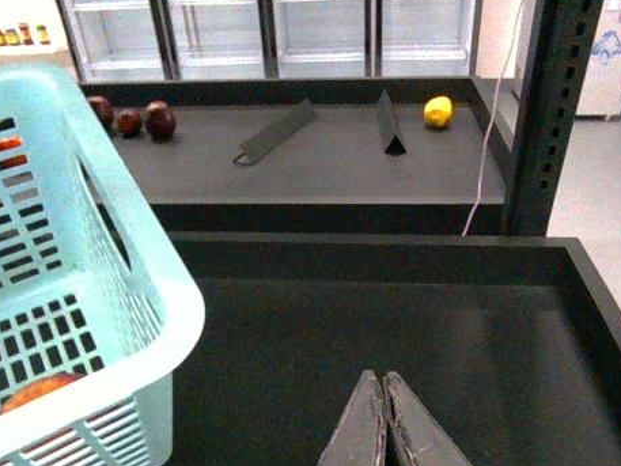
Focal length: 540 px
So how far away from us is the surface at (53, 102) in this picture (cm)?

Approximately 39.8 centimeters

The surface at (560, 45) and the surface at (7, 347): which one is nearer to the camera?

The surface at (7, 347)

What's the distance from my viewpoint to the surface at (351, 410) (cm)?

Approximately 8.4 centimeters

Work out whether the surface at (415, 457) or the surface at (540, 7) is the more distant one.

The surface at (540, 7)

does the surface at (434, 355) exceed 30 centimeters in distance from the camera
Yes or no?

Yes

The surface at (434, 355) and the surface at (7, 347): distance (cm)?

Approximately 47.0 centimeters

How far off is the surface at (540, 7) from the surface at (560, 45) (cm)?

Approximately 5.8 centimeters

